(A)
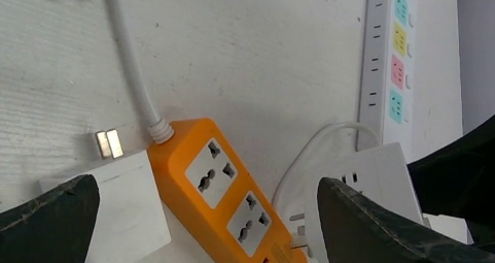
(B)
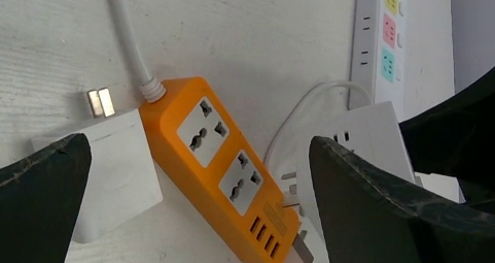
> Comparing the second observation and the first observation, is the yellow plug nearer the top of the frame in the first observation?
No.
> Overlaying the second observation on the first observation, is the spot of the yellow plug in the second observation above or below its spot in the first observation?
Above.
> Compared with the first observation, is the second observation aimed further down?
Yes.
